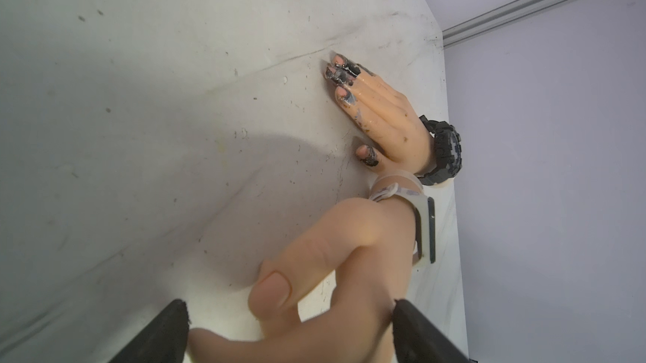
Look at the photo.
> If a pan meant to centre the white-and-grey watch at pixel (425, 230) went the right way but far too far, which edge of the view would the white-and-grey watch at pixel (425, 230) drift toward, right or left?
left
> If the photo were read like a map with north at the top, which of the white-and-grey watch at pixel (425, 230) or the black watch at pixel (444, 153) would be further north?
the black watch
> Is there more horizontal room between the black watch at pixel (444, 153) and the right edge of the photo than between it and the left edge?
no
